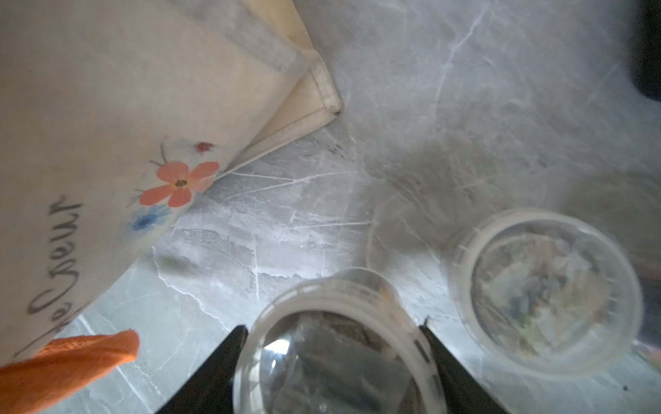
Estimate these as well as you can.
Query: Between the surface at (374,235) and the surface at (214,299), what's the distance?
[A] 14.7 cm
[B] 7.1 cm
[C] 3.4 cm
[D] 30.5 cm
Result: A
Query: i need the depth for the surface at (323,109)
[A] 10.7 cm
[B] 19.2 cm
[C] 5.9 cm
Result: B
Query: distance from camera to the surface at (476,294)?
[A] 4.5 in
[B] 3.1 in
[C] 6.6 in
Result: A
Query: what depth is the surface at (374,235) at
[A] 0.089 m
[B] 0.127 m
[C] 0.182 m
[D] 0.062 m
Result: C
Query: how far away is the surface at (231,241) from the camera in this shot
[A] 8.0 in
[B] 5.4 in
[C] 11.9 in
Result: A
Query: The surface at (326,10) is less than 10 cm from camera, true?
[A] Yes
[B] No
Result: B
